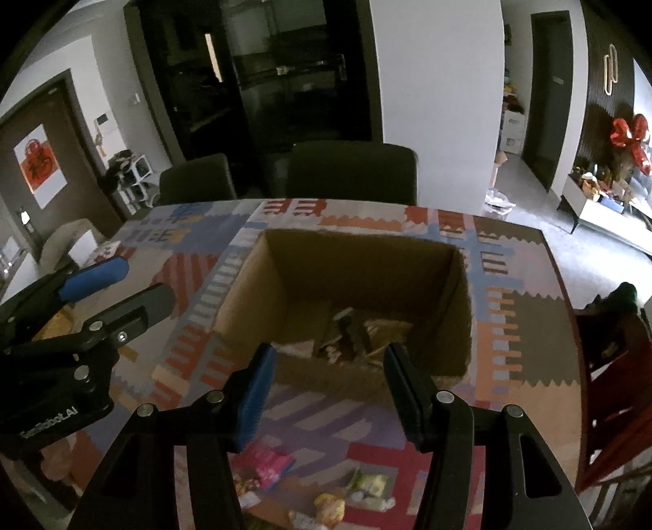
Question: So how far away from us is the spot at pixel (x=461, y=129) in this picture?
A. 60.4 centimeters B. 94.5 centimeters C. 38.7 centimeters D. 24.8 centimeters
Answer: B

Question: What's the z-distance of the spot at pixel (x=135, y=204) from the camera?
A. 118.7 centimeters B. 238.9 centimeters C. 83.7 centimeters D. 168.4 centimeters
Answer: D

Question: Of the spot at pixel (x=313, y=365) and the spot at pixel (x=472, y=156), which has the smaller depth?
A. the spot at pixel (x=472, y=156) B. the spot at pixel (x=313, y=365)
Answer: B

